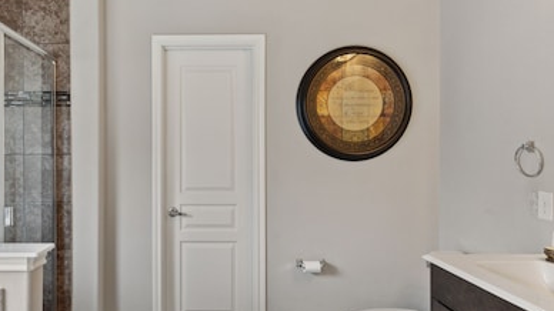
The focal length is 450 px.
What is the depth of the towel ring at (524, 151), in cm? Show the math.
Edge pixels: (530, 140), (530, 178)
Physical span ≈ 17.5 cm
Apparent span = 178 - 140 = 38 px
Distance from the camera = focal length × physical span / apparent span = 450 × 17.5 / 38 = 207.2 cm
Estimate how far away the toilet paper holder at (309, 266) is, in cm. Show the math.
Edge pixels: (296, 265), (325, 266)
Physical span ≈ 18.3 cm
Apparent span = √((325 - 296)² + (266 - 265)²) = 29 px
Distance from the camera = focal length × physical span / apparent span = 450 × 18.3 / 29 = 284.0 cm
